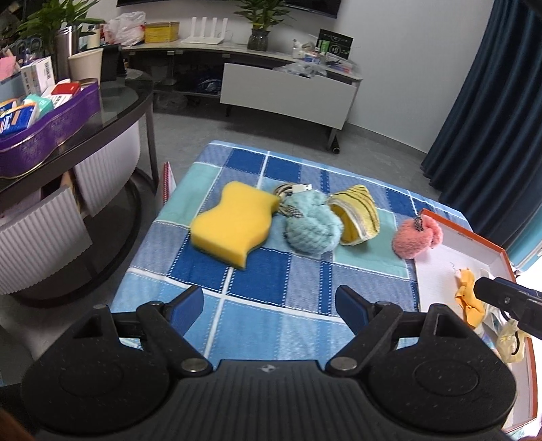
Query: How about the light-blue knitted ball, does it exceed 0.97 inches across?
A) No
B) Yes
Result: B)
Query: From where the camera stands, is the blue checked cloth or the pink fluffy toy closer?
A) the blue checked cloth
B) the pink fluffy toy
Result: A)
Query: How much distance lies between the light-blue knitted ball near (312,227) and the blue checked cloth near (271,305), point to point?
A) 6.7 inches
B) 3.4 inches
Result: B)
Query: Please estimate how far the yellow striped sock near (357,217) lies from the yellow sponge near (234,227).
A) 2.2 inches
B) 3.4 inches
C) 5.1 inches
Result: C)
